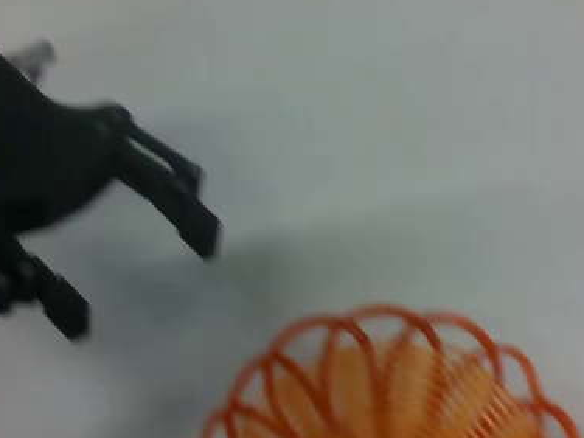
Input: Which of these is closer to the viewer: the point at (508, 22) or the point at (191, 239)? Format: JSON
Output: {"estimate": "point at (191, 239)"}
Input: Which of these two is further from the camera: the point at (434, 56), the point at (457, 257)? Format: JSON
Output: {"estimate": "point at (434, 56)"}
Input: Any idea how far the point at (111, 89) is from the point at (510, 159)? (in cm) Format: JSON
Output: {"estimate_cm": 26.1}
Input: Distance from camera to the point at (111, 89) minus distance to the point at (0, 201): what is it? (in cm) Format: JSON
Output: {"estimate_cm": 25.1}
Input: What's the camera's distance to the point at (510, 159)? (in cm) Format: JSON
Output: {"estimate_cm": 47.8}
